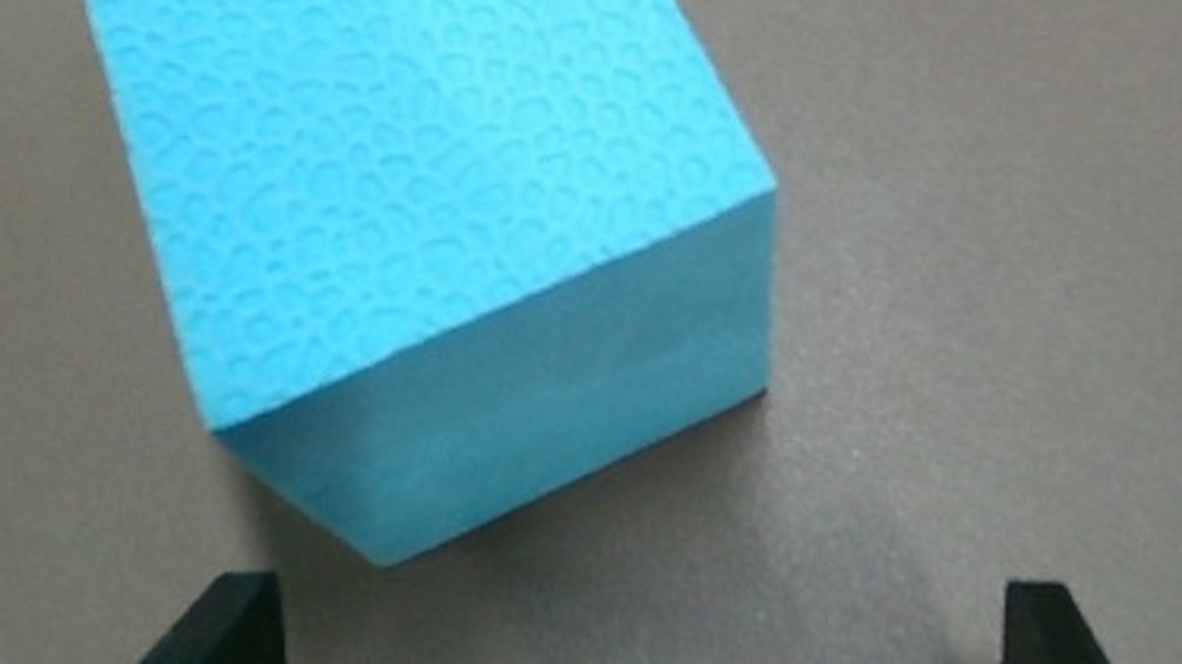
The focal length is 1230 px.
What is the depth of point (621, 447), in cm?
17.1
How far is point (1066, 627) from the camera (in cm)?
13.3
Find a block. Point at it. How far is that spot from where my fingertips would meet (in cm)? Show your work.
Where the fingertips would meet: at (654, 608), depth ≈ 16.4 cm
Block: at (456, 188), depth ≈ 12.6 cm
Forward = object depth - fingertip depth = 12.6 - 16.4 = -3.8 cm
Right of the fingertips ≈ -1.8 cm
Down from the fingertips ≈ -5.7 cm
Straight-line distance = √(forward² + right² + down²) = √((-3.8)² + (-1.8)² + (-5.7)²) = 7.1 cm
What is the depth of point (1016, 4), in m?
0.214
